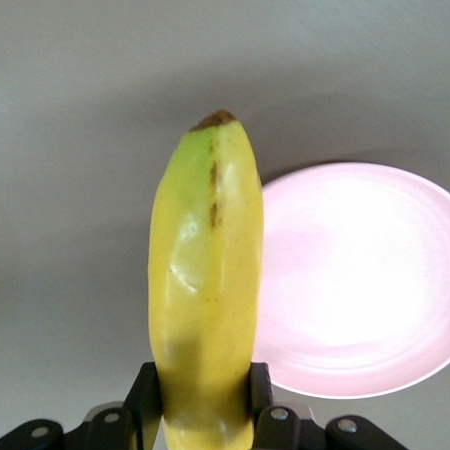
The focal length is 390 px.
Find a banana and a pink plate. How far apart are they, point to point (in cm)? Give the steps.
Banana: at (206, 224), depth ≈ 11.7 cm
Pink plate: at (378, 280), depth ≈ 28.9 cm
Gap across the image ≈ 12.3 cm
Depth gap = 28.9 - 11.7 = 17.2 cm
Distance = sqrt(gap across the image^2 + depth gap^2) = sqrt(12.3^2 + 17.2^2) = 21.1 cm
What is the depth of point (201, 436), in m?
0.13
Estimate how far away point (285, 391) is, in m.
0.36
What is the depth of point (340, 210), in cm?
26.8
